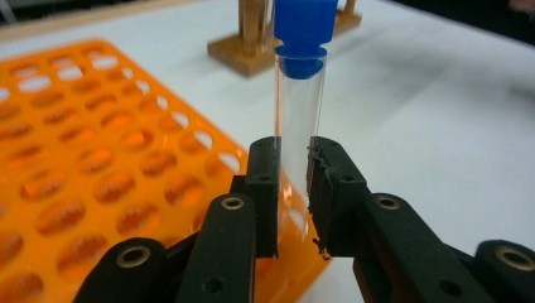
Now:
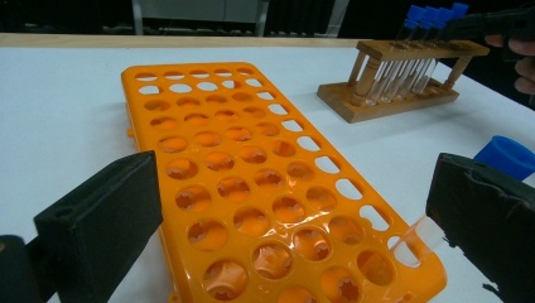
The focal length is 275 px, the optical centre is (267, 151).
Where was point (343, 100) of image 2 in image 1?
[236, 53]
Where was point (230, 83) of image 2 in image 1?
[71, 73]
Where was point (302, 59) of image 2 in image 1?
[188, 18]
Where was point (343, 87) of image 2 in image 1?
[235, 38]
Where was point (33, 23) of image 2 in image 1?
out of view
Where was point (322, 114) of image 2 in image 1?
[215, 76]
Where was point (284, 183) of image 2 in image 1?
[135, 186]
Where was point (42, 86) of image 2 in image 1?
out of view
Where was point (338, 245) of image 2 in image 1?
hidden
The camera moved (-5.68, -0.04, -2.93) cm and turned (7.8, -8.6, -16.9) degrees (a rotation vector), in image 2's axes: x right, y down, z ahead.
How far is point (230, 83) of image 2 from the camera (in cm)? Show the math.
Match in image 1: (71, 73)
Lens distortion: small
Corrected for the turn = (71, 73) rotated by (-7.8, 8.6, 16.9) degrees = (155, 75)
Shift in x = 155 − 230 = -75 px
Pixels from centre = 155 − 267 = -112 px
Depth = (focal length × move right − pixels from centre × move ahead) ÷ shift = (275 × (-5.68) − (-112) × (-2.93)) ÷ (-75) = (-1562 − 328.16) ÷ (-75) = -1890.16 ÷ (-75) = 25.2 cm
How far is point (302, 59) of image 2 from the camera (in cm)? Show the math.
Match in image 1: (188, 18)
Lens distortion: small
Corrected for the turn = (188, 18) rotated by (-7.8, 8.6, 16.9) degrees = (267, 54)
Shift in x = 267 − 302 = -35 px
Pixels from centre = 267 − 267 = 0 px
Depth = (focal length × move right − pixels from centre × move ahead) ÷ shift = (275 × (-5.68) − 0 × (-2.93)) ÷ (-35) = (-1562 − 0) ÷ (-35) = -1562 ÷ (-35) = 44.6 cm
